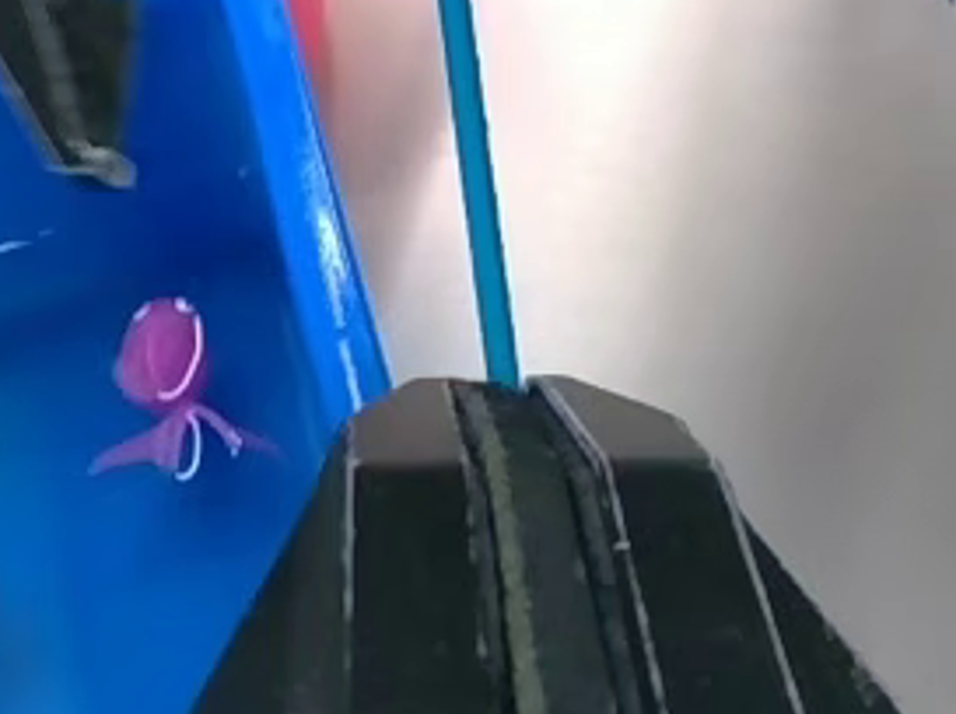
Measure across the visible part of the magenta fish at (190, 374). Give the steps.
Real size ~ 3.3 cm
Opposite edges: (181, 481), (196, 310)
Apparent size = sqrt((196 - 181)**2 + (481 - 310)**2) = 172 px
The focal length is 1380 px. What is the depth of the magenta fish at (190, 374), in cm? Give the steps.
Depth = focal length * real size / apparent size = 1380 * 3.3 / 172 = 26.5 cm
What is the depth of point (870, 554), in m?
0.27
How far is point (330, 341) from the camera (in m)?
0.20
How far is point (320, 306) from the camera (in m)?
0.20
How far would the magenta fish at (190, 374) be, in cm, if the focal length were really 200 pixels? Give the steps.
Depth = focal length * real size / apparent size = 200 * 3.3 / 172 = 3.8 cm
